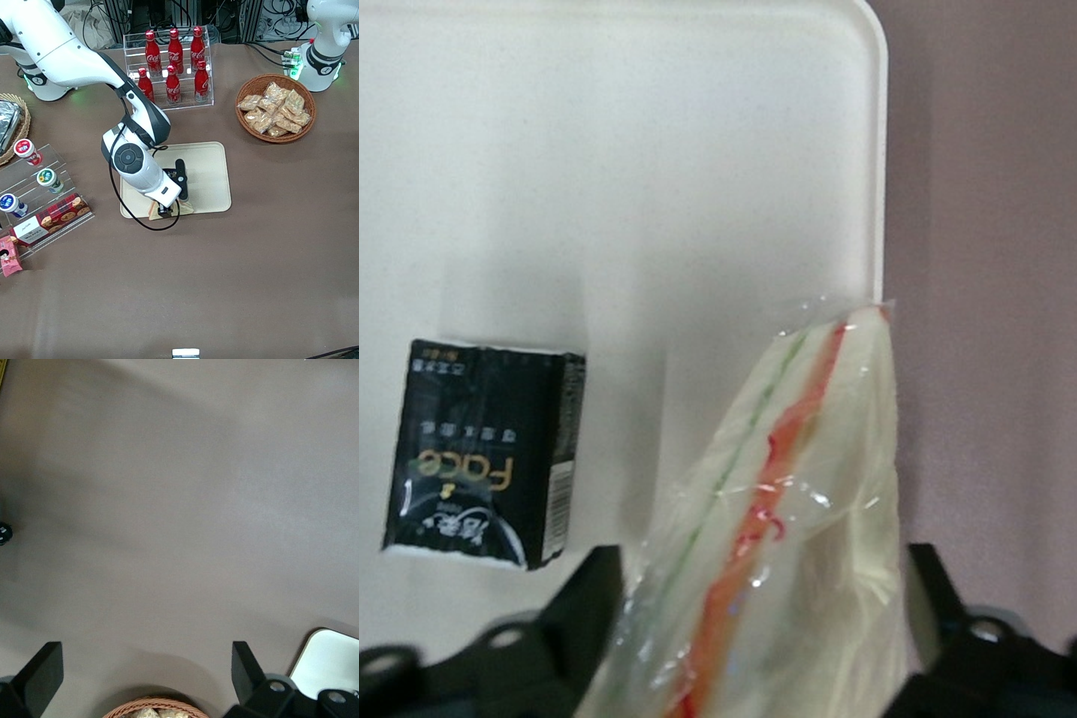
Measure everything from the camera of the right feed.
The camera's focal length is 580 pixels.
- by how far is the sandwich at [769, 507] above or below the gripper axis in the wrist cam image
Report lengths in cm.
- Up: 1.4 cm.
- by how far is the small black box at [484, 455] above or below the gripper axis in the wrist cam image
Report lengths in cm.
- Up: 1.7 cm.
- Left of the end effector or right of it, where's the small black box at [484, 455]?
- Left.
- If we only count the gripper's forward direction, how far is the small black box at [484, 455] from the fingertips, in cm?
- 3.8 cm.
